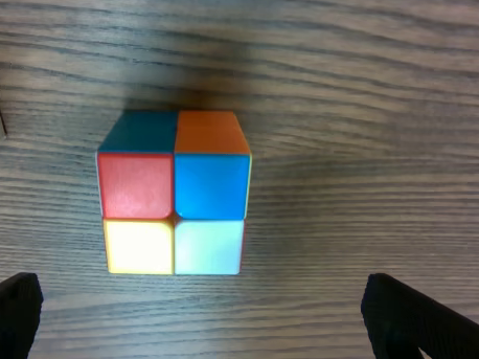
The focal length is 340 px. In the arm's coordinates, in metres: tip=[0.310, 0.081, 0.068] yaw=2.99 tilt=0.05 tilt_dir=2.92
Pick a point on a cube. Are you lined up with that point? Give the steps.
Cube: pixel (207, 239)
Spot straight below the gripper: (193, 236)
Offset right in the image ≈ 0.005 m
Offset up in the image ≈ 0.000 m
Image right, in the arm's axes = (cos(yaw), sin(yaw)) = (cos(2.99), sin(2.99)) = (-0.989, 0.151)
Image up, in the arm's axes = (-sin(yaw), cos(yaw)) = (-0.151, -0.989)
Move = offset right × image right + offset up × image up = 0.005 × (-0.989, 0.151) + 0.000 × (-0.151, -0.989) = (-0.005, 0.001) m
Target = tip + move = (0.310, 0.081) + (-0.005, 0.001) = (0.305, 0.082) m
Distance to move = √((-0.005)² + 0.001²) = 0.005 m
Lined up (within 0.02 m)? 0.005 < 0.02, so yes
